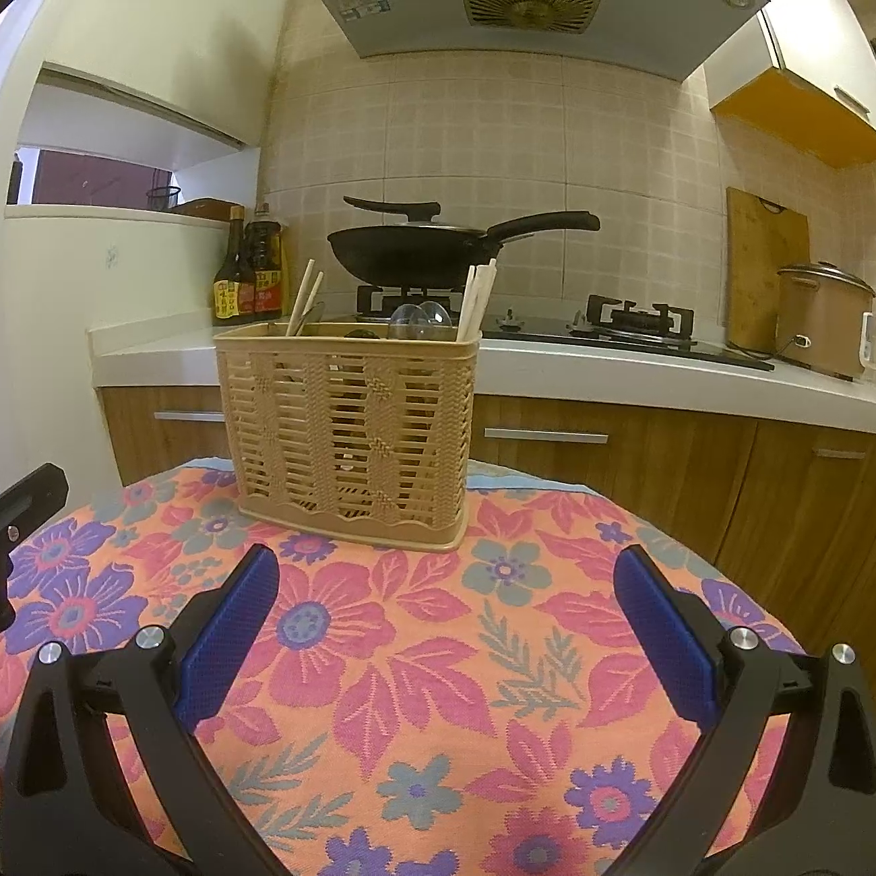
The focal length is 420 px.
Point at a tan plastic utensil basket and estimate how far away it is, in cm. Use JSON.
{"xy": [348, 436], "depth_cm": 26.6}
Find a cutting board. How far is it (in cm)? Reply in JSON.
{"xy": [767, 235], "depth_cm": 80.0}
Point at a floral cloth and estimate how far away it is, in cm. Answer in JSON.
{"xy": [472, 709], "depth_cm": 16.8}
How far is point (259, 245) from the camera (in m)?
0.838
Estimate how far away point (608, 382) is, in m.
0.434
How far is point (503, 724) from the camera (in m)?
0.160
